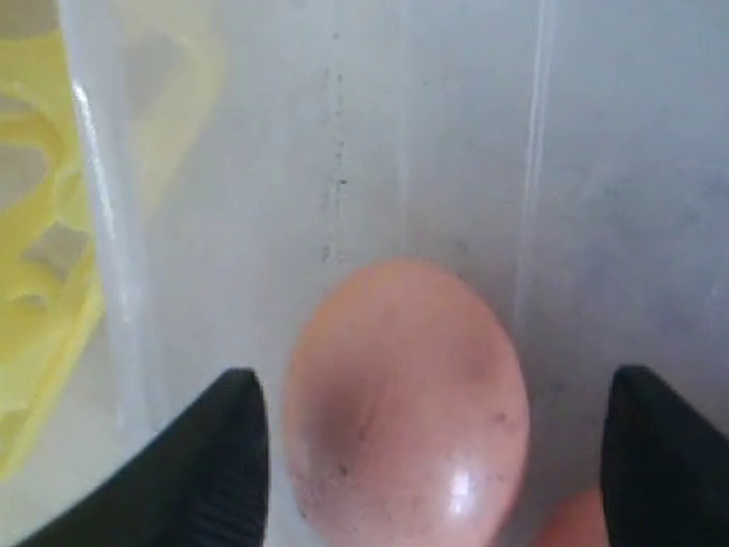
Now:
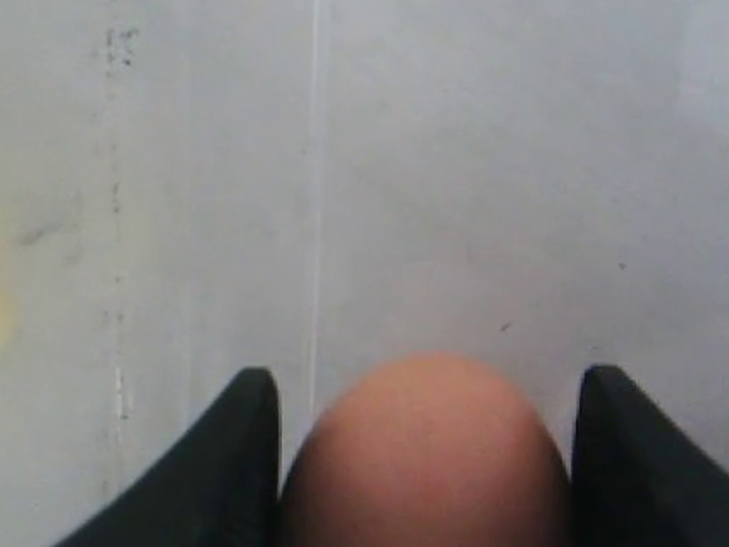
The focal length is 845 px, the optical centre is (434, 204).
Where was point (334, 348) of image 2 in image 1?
[567, 108]
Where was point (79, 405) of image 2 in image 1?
[297, 169]
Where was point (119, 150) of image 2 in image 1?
out of view
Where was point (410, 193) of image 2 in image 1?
out of view
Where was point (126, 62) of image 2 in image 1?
out of view
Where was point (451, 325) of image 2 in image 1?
[705, 80]
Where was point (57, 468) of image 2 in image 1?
[275, 234]
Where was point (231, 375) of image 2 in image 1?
[452, 139]
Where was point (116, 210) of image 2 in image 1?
out of view
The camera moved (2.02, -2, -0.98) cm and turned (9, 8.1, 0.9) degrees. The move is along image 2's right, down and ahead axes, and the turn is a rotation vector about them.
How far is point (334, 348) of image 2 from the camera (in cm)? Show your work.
Match in image 1: (567, 108)
Lens distortion: small
Without the rotation = (567, 108) rotated by (-9, -8.1, -0.9) degrees = (445, 241)
Shift in x = 445 - 334 = 111 px
Pixels from centre = 445 - 434 = 11 px
Depth = (focal length * move right - pixels from centre * move ahead) / shift = (845 * 2.02 - 11 * (-0.98)) / 111 = (1706.9 - (-10.78)) / 111 = 1717.68 / 111 = 15.5 cm
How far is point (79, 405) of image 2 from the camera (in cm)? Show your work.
Match in image 1: (297, 169)
Lens distortion: small
Without the rotation = (297, 169) rotated by (-9, -8.1, -0.9) degrees = (170, 307)
Shift in y = 307 - 405 = -98 px
Pixels from centre = 307 - 204 = 103 px
Depth = (focal length * move down - pixels from centre * move ahead) / shift = (845 * (-2) - 103 * (-0.98)) / (-98) = (-1690 - (-100.94)) / (-98) = -1589.06 / (-98) = 16.2 cm
